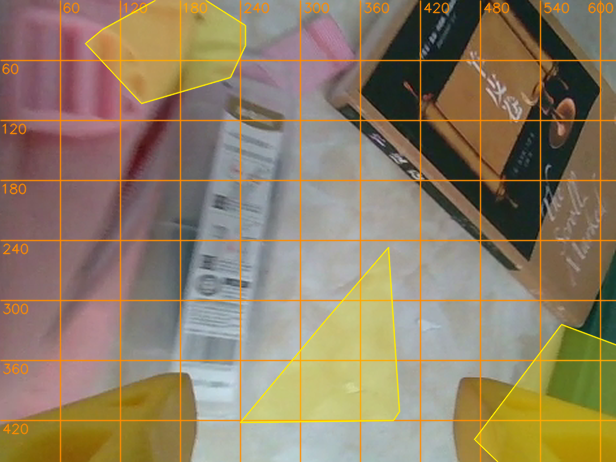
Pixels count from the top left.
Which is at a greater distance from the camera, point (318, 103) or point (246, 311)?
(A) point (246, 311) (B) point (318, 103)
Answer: B
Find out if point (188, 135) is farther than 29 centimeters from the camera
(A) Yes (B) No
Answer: B
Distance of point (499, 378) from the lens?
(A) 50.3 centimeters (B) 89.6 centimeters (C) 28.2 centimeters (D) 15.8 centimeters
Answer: C
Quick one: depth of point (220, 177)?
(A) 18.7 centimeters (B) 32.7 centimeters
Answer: A
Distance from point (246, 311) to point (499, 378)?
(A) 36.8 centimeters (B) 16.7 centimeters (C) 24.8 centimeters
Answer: B
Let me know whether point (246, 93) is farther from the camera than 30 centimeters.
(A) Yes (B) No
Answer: B
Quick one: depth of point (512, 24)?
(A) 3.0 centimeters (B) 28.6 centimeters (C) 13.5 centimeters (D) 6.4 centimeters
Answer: B
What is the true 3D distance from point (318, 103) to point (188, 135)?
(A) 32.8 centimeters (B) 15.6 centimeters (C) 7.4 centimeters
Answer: C
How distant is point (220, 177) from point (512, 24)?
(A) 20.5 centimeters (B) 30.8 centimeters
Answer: A
